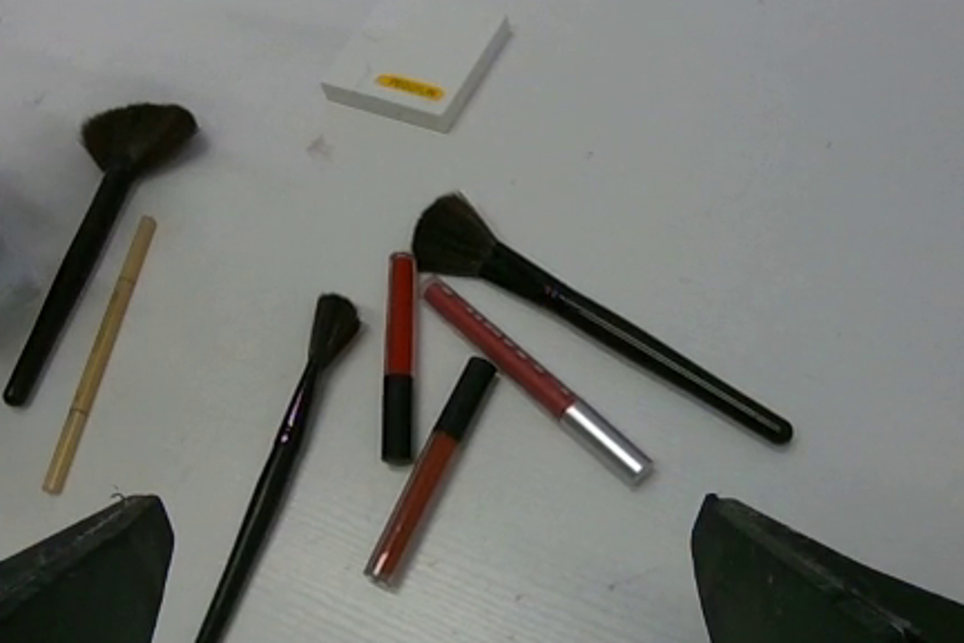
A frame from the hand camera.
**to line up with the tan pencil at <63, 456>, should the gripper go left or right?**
left

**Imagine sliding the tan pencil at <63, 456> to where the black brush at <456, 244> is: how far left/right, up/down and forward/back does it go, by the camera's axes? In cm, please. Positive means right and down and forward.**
+18.0, -9.7, +0.3

